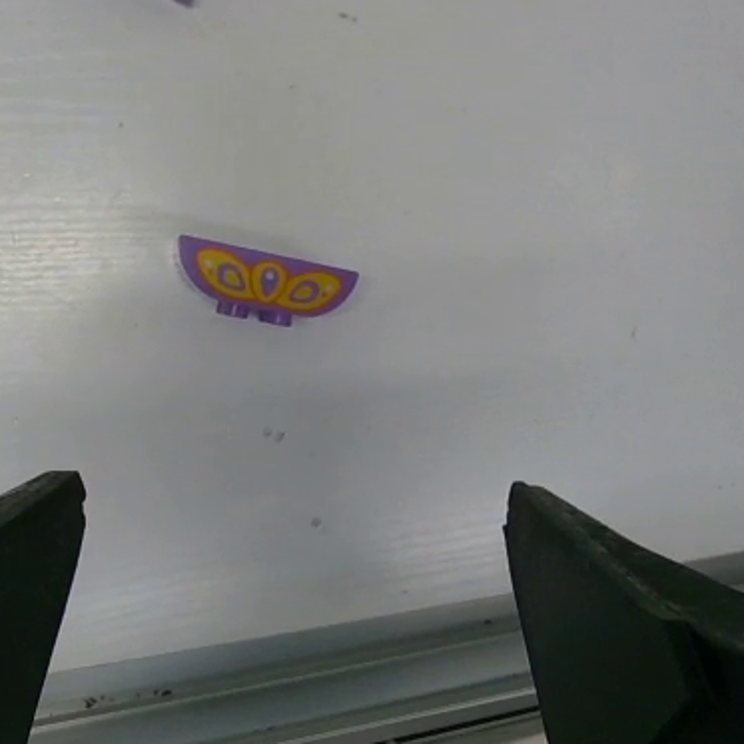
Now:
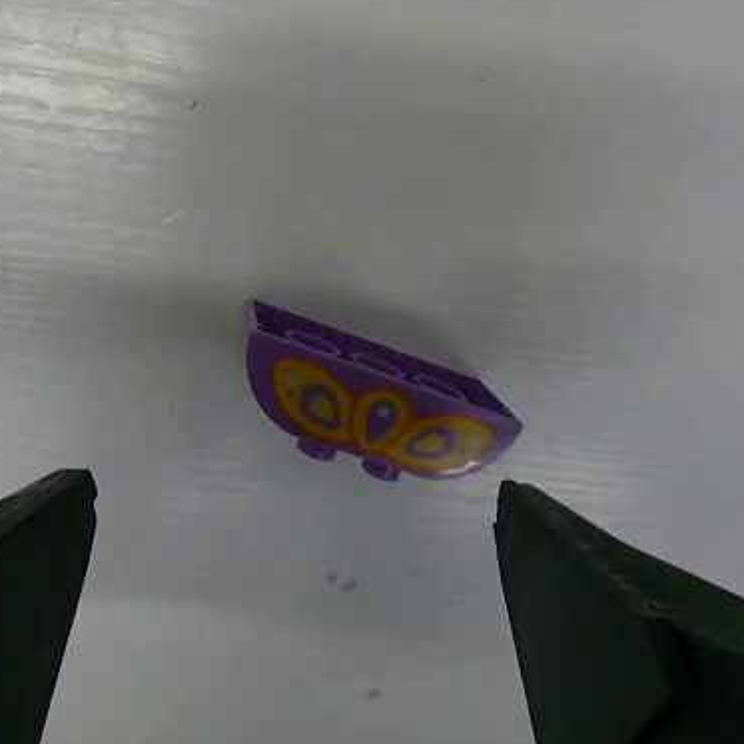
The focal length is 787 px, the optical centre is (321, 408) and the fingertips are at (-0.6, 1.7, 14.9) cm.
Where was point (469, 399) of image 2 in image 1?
[322, 266]
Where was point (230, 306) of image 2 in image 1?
[163, 228]
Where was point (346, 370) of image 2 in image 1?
[243, 253]
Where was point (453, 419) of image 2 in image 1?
[314, 274]
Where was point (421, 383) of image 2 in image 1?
[291, 259]
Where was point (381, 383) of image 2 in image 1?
[266, 258]
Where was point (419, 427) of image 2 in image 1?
[294, 282]
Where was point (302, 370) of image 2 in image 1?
[215, 255]
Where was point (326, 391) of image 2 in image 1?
[232, 267]
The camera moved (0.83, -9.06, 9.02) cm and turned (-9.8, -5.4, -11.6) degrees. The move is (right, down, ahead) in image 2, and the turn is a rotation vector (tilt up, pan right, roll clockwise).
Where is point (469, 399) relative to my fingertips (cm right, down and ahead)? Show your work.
In image 1: (322, 266)
Lens distortion: small
Corrected for the turn = (322, 266) rotated by (9.8, 5.4, 11.6) degrees = (442, 132)
Shift in y = 132 - 399 = -267 px
Pixels from centre = 132 - 408 = -276 px
Depth = (focal length × move down - pixels from centre × move ahead) / shift = (787 × (-9.06) - (-276) × 9.02) / (-267) = (-7130.22 - (-2489.52)) / (-267) = -4640.7 / (-267) = 17.4 cm
Right of the camera = (x - centre x) × depth / focal length = (469 - 321) × 17.4 / 787 = 3.3 cm
Down from the camera = (y - centre y) × depth / focal length = (399 - 408) × 17.4 / 787 = -0.2 cm
Offset = (right, down, depth) - fingertips = (3.3, -0.2, 17.4) - (-0.6, 1.7, 14.9) = (3.9, -1.9, 2.5) cm
Is that point where the fingertips would close? no
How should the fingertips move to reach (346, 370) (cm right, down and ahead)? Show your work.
In image 1: (243, 253)
Lens distortion: small
Corrected for the turn = (243, 253) rotated by (9.8, 5.4, 11.6) degrees = (363, 103)
Shift in y = 103 - 370 = -267 px
Pixels from centre = 103 - 408 = -305 px
Depth = (focal length × move down - pixels from centre × move ahead) / shift = (787 × (-9.06) - (-305) × 9.02) / (-267) = (-7130.22 - (-2751.1)) / (-267) = -4379.12 / (-267) = 16.4 cm
Right of the camera = (x - centre x) × depth / focal length = (346 - 321) × 16.4 / 787 = 0.5 cm
Down from the camera = (y - centre y) × depth / focal length = (370 - 408) × 16.4 / 787 = -0.8 cm
Offset = (right, down, depth) - fingertips = (0.5, -0.8, 16.4) - (-0.6, 1.7, 14.9) = (1.1, -2.5, 1.5) cm
Is that point where the fingertips would close? no
